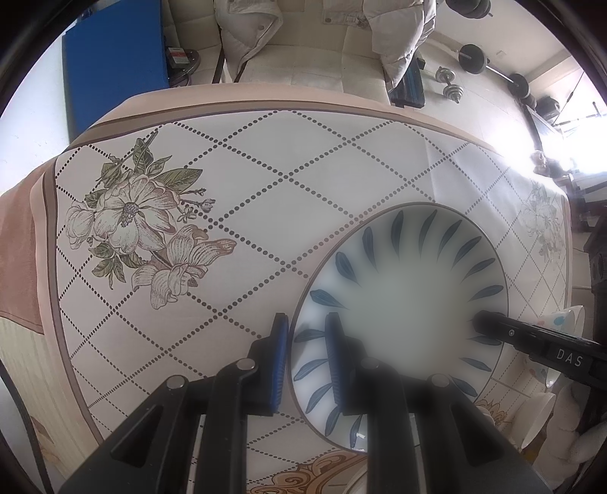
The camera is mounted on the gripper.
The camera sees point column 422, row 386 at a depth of 7 cm.
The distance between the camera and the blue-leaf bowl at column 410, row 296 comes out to 16 cm.
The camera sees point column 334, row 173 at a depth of 17 cm.
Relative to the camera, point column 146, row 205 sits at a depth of 16 cm.
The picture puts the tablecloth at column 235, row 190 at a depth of 17 cm.
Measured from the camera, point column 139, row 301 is 15 cm away.
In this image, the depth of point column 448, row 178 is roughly 19 cm.
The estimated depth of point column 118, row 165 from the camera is 15 cm.
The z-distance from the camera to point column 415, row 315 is 16 cm.
